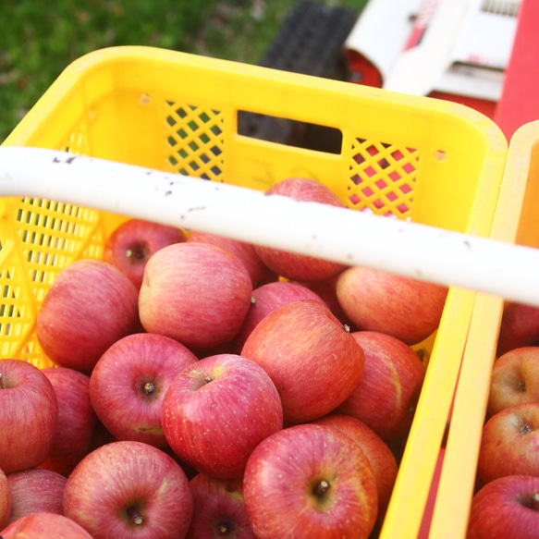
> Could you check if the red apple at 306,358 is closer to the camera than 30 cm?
Nope.
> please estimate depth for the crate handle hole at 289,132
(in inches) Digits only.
40.1
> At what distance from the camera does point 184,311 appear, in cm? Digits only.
72.1
